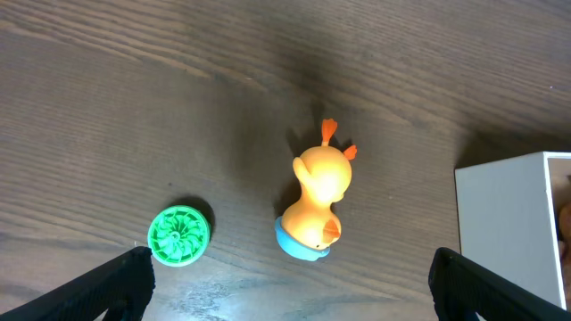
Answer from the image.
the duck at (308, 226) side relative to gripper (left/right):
right
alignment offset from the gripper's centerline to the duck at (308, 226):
right by 17 millimetres, then down by 81 millimetres
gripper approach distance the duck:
121 millimetres
